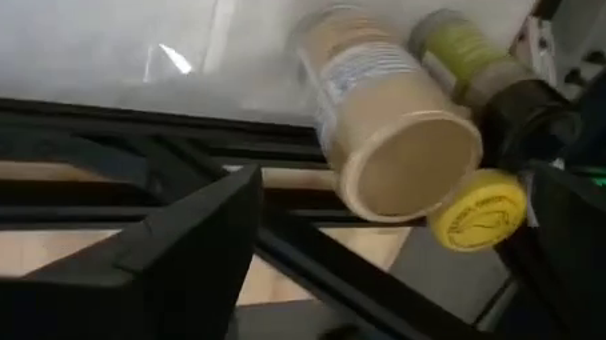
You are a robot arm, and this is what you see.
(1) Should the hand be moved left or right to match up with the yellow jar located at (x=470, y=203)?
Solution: Right
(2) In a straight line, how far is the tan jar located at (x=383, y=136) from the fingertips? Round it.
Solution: Roughly 5 centimetres
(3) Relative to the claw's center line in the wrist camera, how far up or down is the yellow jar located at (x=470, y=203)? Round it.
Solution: Down by 6 centimetres
